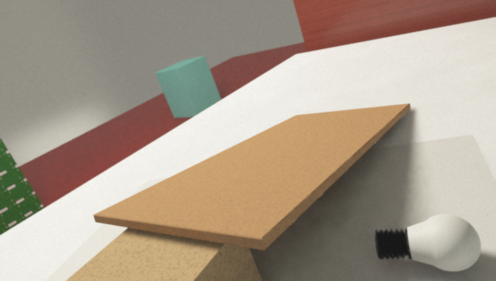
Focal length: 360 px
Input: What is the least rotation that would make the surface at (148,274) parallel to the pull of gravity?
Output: About 90 degrees.
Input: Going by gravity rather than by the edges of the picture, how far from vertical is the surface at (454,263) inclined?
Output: About 5 degrees.
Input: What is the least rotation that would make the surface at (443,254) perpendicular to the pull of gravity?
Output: About 75 degrees.
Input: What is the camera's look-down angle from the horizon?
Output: About 20 degrees.
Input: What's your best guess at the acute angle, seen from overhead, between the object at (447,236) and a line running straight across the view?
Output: About 20 degrees.
